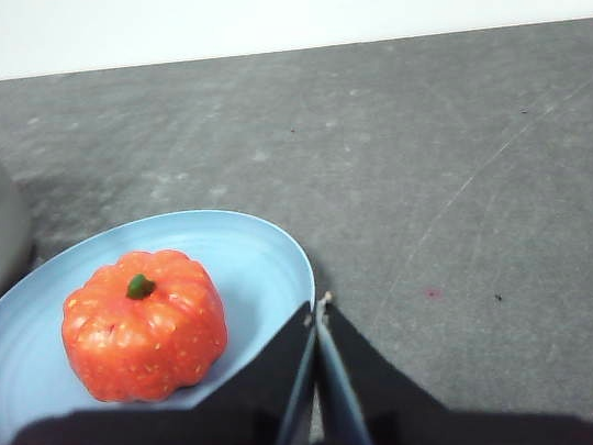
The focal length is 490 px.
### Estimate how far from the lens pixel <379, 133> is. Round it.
Around 47 cm.

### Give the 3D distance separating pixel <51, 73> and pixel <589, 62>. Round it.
Around 81 cm.

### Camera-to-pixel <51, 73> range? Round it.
Around 86 cm.

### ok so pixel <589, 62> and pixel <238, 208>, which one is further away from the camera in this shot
Pixel <589, 62>.

